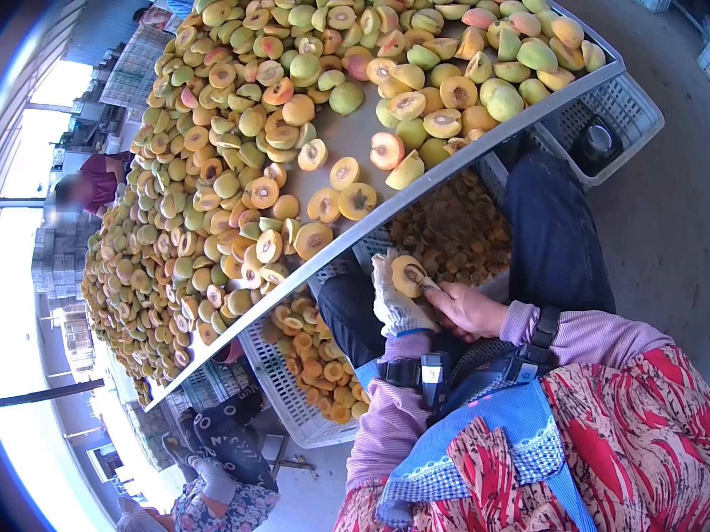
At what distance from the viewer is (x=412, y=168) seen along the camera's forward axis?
1.163 ft

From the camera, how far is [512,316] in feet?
0.90

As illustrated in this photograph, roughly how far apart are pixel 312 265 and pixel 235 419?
2.398 feet

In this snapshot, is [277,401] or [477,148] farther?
[277,401]

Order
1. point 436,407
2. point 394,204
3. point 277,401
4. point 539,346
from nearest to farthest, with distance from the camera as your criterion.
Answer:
point 539,346
point 436,407
point 394,204
point 277,401

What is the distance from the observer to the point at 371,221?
384 mm

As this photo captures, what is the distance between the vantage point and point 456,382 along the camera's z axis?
0.34 meters

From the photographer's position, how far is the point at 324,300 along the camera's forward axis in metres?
0.42

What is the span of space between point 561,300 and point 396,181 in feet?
0.89

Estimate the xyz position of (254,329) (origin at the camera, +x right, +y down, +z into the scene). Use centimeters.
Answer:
(-33.4, 20.5, 83.8)

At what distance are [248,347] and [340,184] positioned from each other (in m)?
0.62

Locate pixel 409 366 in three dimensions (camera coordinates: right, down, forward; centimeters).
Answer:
(6.9, 13.0, 32.9)

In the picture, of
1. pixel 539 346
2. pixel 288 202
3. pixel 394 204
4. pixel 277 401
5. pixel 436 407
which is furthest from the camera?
pixel 277 401

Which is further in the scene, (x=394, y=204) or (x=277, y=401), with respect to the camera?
(x=277, y=401)

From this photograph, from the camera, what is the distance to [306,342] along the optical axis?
2.613 ft

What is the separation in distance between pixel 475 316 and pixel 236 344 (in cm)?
80.9

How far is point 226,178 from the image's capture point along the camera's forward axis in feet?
1.73

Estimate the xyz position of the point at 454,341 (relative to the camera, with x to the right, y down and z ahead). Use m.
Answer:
(0.142, 0.108, 0.361)

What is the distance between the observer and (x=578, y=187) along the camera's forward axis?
10.08 inches

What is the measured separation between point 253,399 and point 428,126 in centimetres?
100.1

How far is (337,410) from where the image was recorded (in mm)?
756

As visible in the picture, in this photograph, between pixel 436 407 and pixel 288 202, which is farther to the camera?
pixel 288 202

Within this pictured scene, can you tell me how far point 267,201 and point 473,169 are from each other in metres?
0.56
